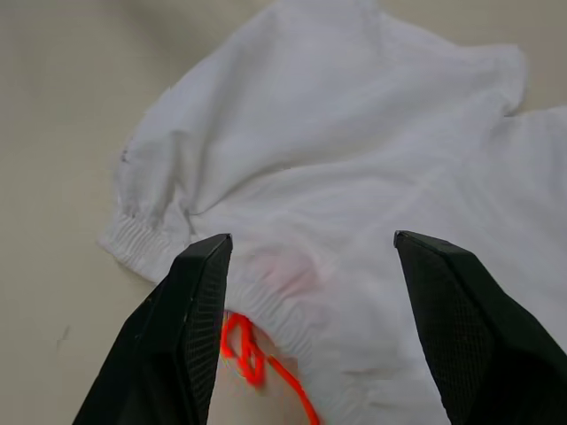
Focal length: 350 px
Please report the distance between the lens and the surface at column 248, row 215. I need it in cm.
About 23.0 centimetres
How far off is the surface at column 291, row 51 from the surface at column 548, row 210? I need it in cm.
About 24.6 centimetres
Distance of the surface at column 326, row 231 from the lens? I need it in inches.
About 9.2 inches
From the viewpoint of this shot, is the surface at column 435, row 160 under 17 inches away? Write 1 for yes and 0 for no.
1
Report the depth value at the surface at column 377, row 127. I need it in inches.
About 11.1 inches
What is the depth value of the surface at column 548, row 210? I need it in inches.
About 10.4 inches
